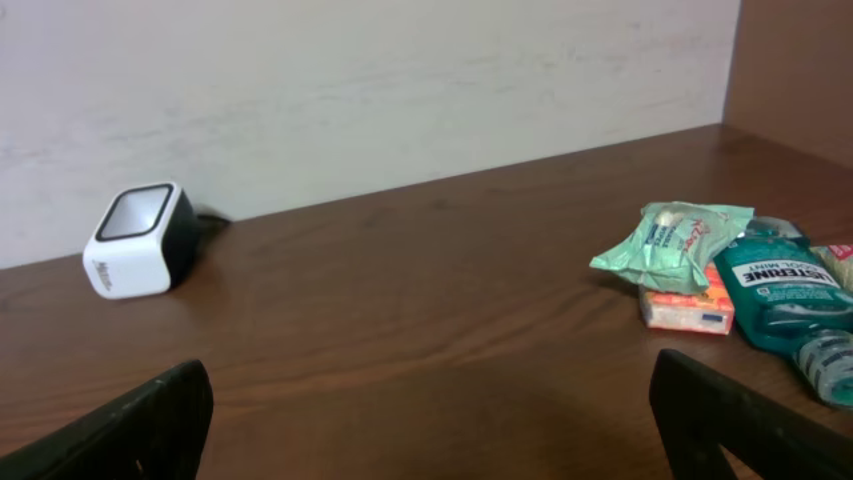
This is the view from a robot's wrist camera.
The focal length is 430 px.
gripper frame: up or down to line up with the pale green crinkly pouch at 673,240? To aim directly at the pale green crinkly pouch at 673,240, the end effector must shift, in its own frame, down.
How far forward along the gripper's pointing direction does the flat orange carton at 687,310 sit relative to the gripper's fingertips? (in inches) Around 7.3 in to go.
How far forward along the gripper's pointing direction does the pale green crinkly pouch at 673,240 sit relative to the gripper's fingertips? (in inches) Around 8.4 in to go.
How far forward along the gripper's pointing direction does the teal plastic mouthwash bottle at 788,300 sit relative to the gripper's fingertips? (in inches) Around 6.6 in to go.
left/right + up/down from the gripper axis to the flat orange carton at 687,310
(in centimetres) The sideways and vertical offset from the gripper's axis to the flat orange carton at 687,310 is 18.7 cm right and 10.2 cm down.
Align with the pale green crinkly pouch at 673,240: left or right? Going by the photo, right.
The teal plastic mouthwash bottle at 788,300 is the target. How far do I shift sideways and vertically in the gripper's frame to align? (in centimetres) The sideways and vertical offset from the gripper's axis to the teal plastic mouthwash bottle at 788,300 is 23.7 cm right and 8.1 cm down.
